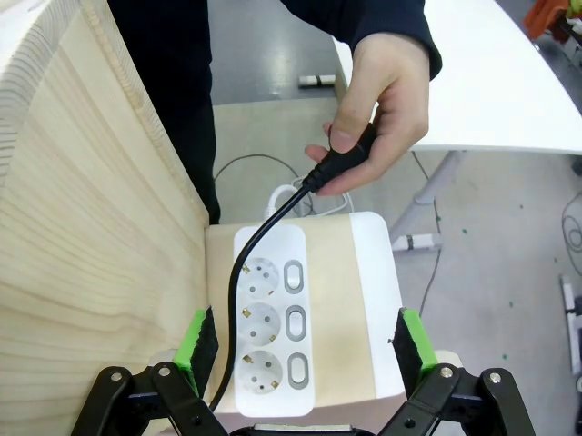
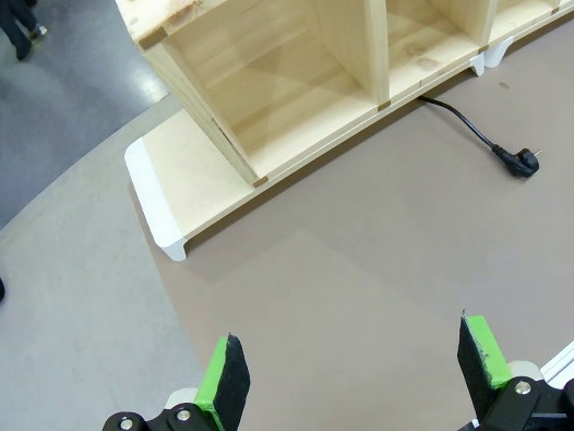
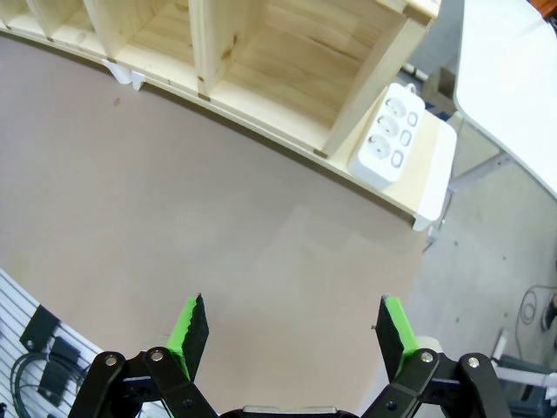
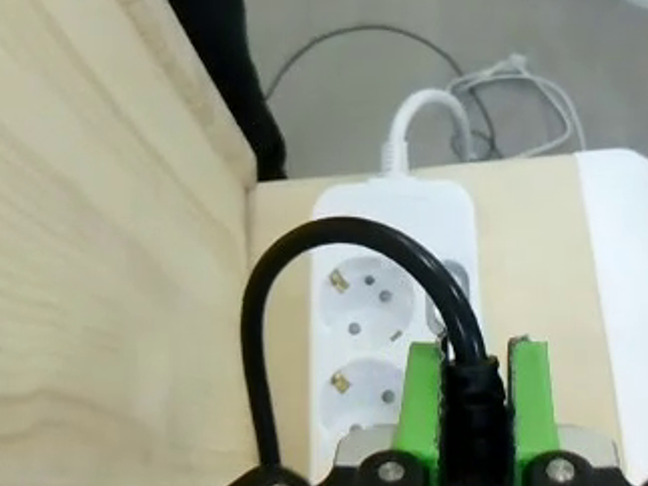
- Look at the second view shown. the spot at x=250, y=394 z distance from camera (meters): 0.483
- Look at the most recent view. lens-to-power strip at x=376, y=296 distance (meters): 0.285
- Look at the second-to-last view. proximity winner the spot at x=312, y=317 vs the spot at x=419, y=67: spot at x=312, y=317
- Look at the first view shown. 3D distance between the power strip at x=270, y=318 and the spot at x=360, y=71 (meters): 0.208
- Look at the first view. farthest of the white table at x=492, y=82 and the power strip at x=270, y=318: white table
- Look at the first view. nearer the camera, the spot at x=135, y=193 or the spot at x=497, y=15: spot at x=135, y=193
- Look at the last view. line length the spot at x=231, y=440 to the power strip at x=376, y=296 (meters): 0.099
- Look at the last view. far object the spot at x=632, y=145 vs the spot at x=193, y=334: spot at x=632, y=145
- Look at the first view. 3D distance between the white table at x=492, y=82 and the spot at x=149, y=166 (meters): 0.658
